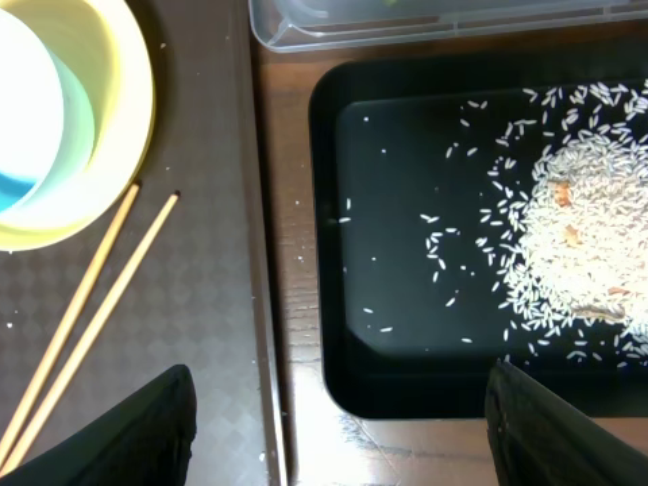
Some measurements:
fingertips nearer the black tray near (407, 373) or the yellow plate near (88, 31) = black tray
